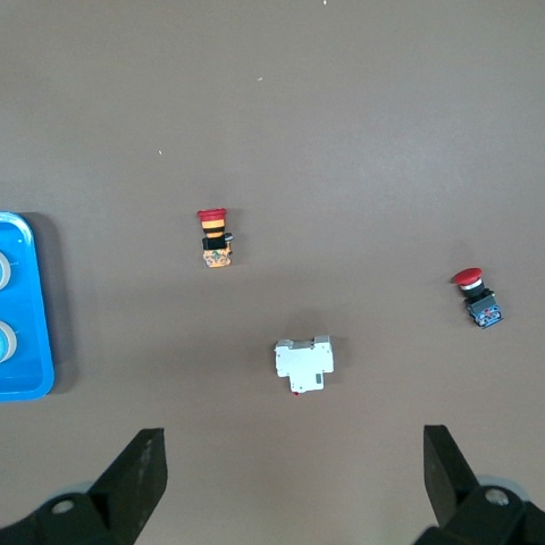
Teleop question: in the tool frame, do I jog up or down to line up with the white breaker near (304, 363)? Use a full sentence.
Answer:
To aim directly at the white breaker near (304, 363), the end effector must shift, in its own frame, down.
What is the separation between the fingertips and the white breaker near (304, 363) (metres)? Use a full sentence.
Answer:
The distance from the fingertips to the white breaker near (304, 363) is 0.438 metres.
